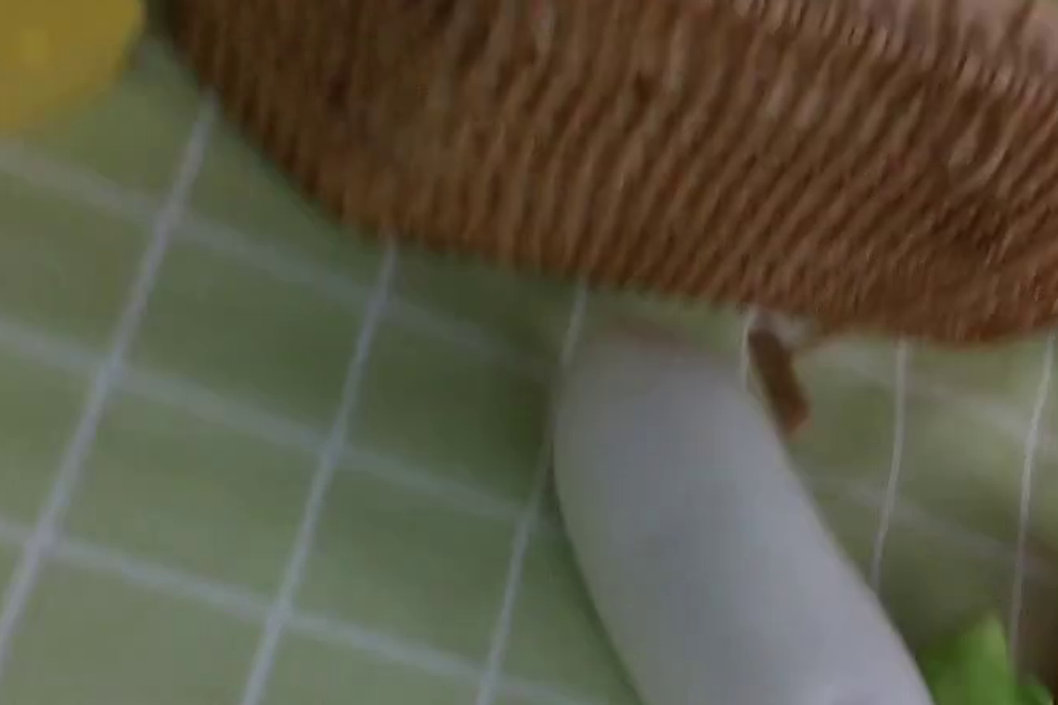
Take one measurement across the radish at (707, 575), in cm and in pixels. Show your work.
Real span ≈ 5.2 cm
Edge pixels: (601, 626), (821, 521)
Span in pixels = √((821 − 601)² + (626 − 521)²) = 244 px
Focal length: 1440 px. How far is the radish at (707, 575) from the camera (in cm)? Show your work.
Distance = focal length × real span / span in pixels = 1440 × 5.2 / 244 = 30.7 cm
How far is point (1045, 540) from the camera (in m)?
0.40
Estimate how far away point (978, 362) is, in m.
0.41
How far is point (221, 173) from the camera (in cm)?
31.1
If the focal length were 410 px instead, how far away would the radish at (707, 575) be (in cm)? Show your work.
Distance = focal length × real span / span in pixels = 410 × 5.2 / 244 = 8.7 cm
